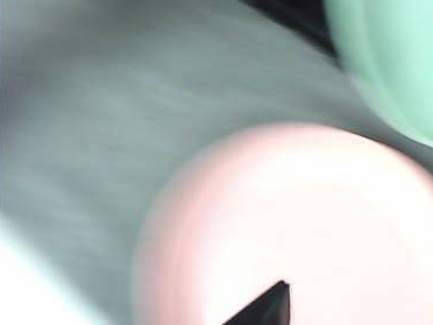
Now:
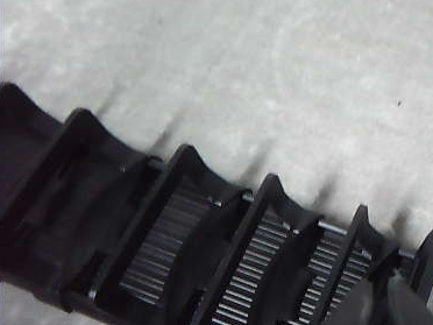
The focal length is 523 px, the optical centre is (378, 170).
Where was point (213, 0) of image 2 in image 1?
out of view
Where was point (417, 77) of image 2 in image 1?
out of view
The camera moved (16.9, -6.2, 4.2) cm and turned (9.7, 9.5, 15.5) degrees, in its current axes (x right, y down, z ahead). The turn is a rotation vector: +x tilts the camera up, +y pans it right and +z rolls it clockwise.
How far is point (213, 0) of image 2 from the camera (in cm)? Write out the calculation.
In image 1: out of view, so can't triangulate
Depth ≈ 47.8 cm
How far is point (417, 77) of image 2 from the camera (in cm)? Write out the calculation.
In image 1: out of view, so can't triangulate
Depth ≈ 44.4 cm
